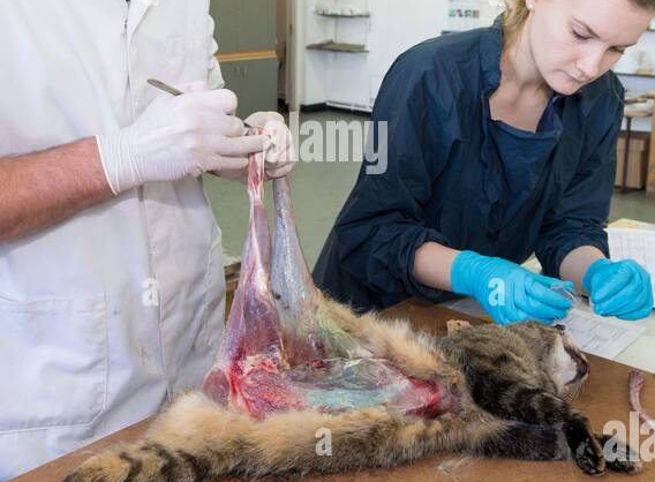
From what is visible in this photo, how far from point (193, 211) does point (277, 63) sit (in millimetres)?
7796

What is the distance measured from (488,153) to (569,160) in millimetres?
216

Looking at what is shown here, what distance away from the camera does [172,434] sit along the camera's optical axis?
1048 mm

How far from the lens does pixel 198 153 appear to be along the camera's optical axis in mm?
1183

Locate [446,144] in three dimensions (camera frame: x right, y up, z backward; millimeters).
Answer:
(255, 209, -1712)

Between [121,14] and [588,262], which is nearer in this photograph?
[121,14]

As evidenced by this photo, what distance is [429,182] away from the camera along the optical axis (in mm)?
1736

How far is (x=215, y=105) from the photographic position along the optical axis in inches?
47.2

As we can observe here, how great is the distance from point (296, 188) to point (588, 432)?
18.2ft

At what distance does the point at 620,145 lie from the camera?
650 cm

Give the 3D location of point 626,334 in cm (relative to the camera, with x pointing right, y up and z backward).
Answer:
(61, -19, -166)

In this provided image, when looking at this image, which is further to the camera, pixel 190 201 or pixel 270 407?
pixel 190 201

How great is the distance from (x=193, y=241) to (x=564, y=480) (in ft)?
2.35

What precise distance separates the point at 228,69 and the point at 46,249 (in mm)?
7071

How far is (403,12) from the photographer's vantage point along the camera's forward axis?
9250 millimetres

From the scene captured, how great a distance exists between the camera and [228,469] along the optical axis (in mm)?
1020

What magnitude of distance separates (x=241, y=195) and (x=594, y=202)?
4.83 meters

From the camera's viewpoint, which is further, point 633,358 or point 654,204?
point 654,204

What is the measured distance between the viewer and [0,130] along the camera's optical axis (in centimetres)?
116

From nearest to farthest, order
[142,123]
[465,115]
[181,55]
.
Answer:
[142,123]
[181,55]
[465,115]

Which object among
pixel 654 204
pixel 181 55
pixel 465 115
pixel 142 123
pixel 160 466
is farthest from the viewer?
pixel 654 204

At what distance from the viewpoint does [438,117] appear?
1.69 metres

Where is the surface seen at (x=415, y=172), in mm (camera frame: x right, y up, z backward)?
(185, 147, -1686)
